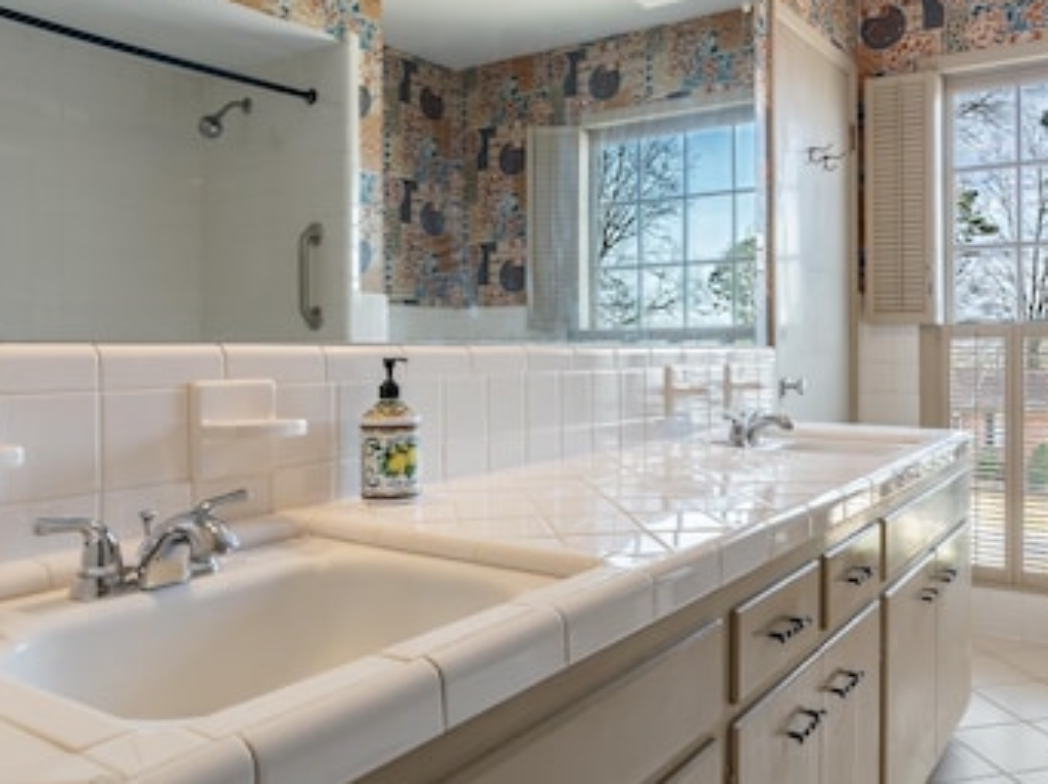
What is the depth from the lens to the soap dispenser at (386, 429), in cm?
128.1
